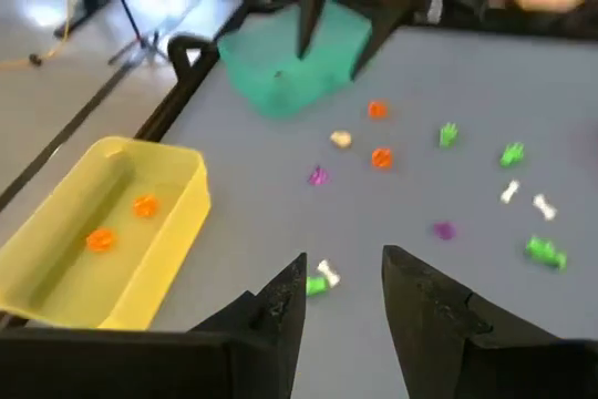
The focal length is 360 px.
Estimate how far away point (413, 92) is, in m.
0.493
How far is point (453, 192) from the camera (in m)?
0.390
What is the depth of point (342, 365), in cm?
29.3
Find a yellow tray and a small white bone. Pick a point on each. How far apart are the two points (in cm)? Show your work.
Yellow tray: pixel (65, 286), depth ≈ 34.7 cm
Small white bone: pixel (540, 204), depth ≈ 37.2 cm
Difference in the image plane ≈ 48.7 cm
Depth difference = 37.2 - 34.7 = 2.5 cm
Distance = √(difference in the image plane² + depth difference²) = √(48.7² + 2.5²) = 48.8 cm
